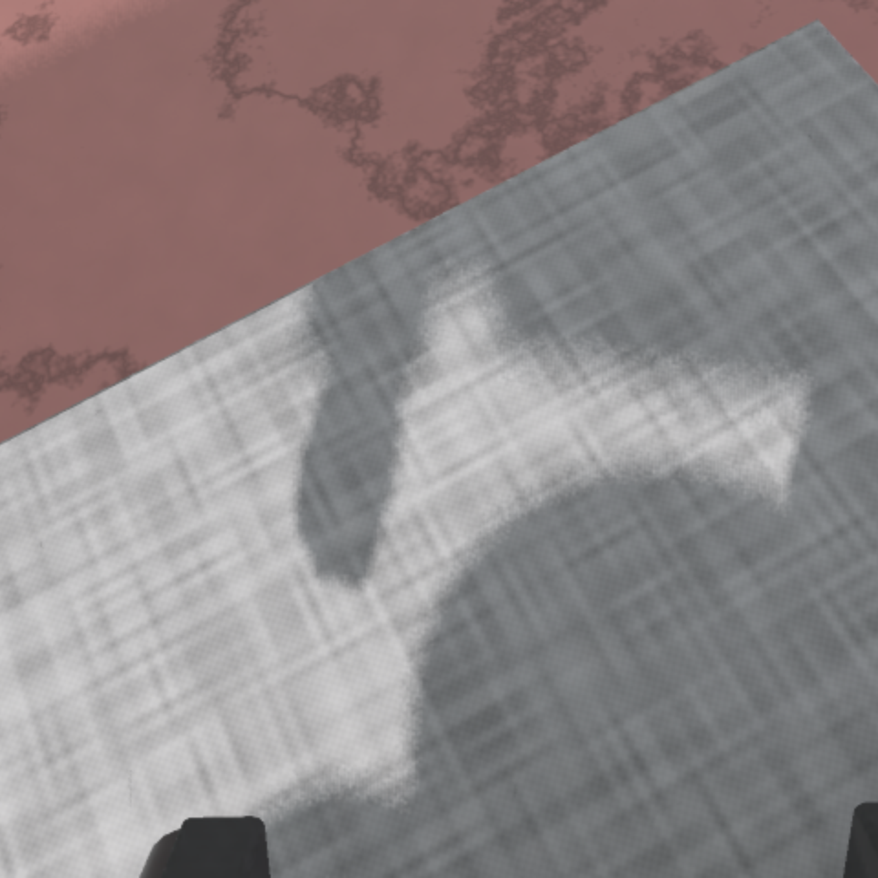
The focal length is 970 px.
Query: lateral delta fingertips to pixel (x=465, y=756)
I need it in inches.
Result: 0.5 inches to the left
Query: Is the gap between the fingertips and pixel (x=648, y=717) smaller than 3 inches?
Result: yes
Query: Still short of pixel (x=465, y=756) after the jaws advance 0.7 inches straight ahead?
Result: yes
